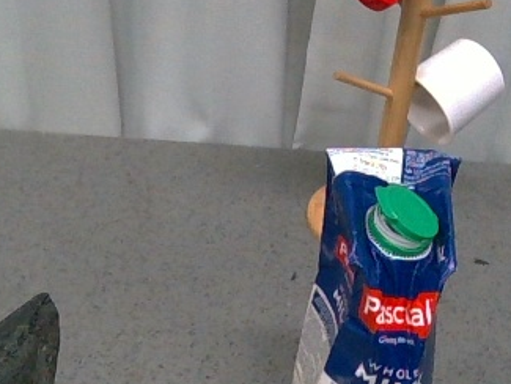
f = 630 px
(1) teleop check: sideways distance from claw to the milk @ (379, 336)?
(A) left by 45 mm
(B) right by 45 mm
Solution: (B) right by 45 mm
(2) Is it an upward or downward move in the gripper's image to point at the milk @ (379, 336)?
(A) down
(B) up
Solution: (A) down
(3) How far does the hand have to reach forward to get level with the milk @ (379, 336)?
(A) 713 mm
(B) 406 mm
(C) 131 mm
(D) 231 mm
Solution: (C) 131 mm
